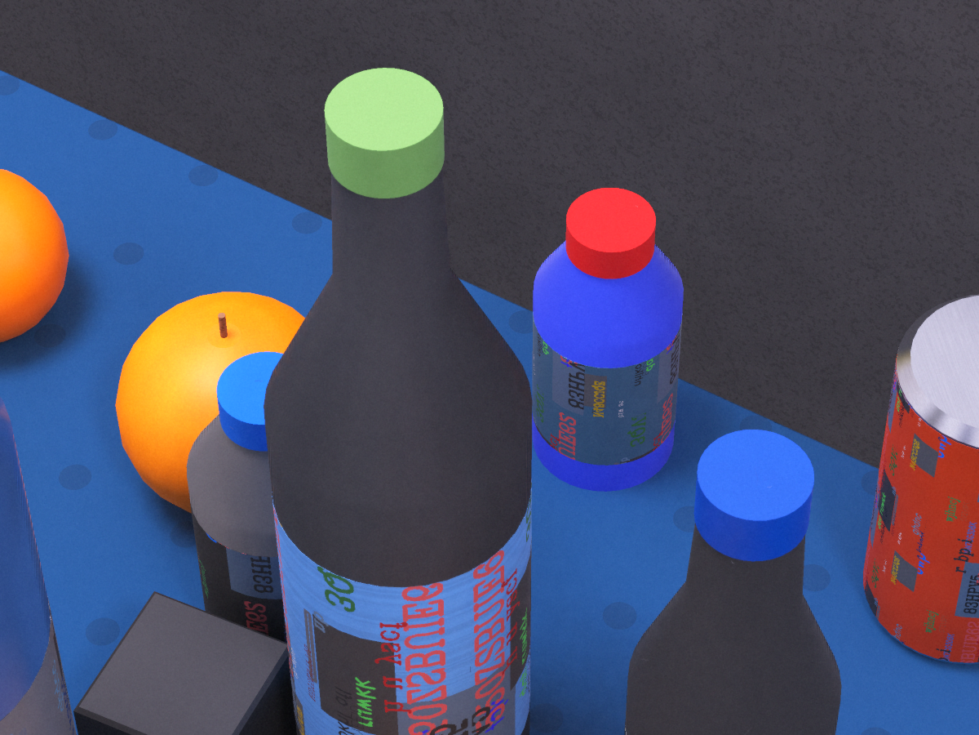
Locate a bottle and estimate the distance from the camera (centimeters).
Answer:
(606,346), 96.1 centimeters

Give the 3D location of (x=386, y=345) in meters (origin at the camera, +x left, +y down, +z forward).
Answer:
(0.028, -0.006, 0.759)

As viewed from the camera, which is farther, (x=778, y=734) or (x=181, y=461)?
(x=181, y=461)

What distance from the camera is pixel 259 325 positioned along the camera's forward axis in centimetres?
97.6

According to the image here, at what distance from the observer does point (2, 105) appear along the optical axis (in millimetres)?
1153

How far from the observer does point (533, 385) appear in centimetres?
101.1

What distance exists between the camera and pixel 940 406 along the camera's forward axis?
88.6 cm

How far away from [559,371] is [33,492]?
197 mm

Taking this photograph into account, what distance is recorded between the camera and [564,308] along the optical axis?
963 mm

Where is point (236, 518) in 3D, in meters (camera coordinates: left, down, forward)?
(0.080, 0.048, 0.900)

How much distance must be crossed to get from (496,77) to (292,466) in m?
0.652

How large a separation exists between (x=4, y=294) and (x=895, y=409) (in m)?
0.331

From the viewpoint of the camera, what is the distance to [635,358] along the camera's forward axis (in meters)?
0.968

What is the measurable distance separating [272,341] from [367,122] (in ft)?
0.874

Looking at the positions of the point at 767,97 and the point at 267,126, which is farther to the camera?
the point at 267,126

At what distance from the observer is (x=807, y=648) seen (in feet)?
2.534

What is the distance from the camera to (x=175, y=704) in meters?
0.900

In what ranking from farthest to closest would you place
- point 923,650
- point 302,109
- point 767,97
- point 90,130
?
point 302,109 > point 767,97 > point 90,130 > point 923,650
